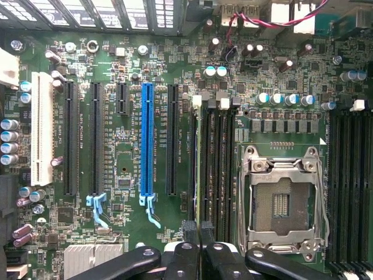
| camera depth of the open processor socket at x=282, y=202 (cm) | 20 |
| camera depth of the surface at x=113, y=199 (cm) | 19 |
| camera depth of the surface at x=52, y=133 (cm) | 19 |
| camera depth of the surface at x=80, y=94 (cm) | 19 |
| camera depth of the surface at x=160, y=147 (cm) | 19 |
